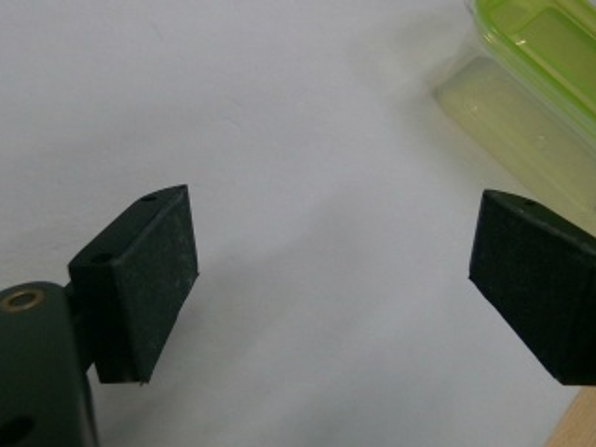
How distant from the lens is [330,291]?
13.8 cm

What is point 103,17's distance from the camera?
6.36 inches

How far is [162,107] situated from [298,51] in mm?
78

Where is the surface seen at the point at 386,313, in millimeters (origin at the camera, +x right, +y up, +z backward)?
(31, -32, -141)

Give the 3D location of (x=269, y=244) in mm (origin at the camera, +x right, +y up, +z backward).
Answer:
(-10, -7, -138)

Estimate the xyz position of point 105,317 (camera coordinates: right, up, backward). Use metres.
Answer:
(-0.034, -0.016, -0.071)

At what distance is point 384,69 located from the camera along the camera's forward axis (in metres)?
0.213

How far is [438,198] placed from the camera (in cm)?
18.0

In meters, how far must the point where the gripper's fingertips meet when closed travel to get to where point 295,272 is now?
0.037

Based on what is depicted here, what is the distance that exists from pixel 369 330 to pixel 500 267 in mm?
54

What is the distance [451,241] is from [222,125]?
4.13 inches

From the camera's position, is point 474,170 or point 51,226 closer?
point 51,226

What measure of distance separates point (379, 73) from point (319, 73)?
0.037 m

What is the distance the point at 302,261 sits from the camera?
14.0cm

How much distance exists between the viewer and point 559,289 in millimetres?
77

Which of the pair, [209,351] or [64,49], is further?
[64,49]

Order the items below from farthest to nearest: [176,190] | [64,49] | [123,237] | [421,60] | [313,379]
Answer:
1. [421,60]
2. [64,49]
3. [313,379]
4. [176,190]
5. [123,237]

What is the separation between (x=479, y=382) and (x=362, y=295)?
0.052m

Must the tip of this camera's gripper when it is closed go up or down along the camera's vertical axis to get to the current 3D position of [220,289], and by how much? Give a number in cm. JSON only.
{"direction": "down", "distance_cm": 2.5}

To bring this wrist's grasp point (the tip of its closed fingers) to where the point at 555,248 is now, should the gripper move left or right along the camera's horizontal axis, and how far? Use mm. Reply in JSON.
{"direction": "right", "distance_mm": 44}

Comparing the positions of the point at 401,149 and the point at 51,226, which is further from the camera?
the point at 401,149

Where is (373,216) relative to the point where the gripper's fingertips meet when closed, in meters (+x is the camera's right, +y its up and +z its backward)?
(0.023, -0.002, -0.053)

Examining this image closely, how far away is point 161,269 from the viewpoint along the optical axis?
0.085m

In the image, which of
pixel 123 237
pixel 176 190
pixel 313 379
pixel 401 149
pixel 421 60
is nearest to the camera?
pixel 123 237

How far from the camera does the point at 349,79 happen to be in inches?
7.81

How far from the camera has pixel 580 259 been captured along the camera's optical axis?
2.88 inches

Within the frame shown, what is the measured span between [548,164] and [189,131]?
192 mm
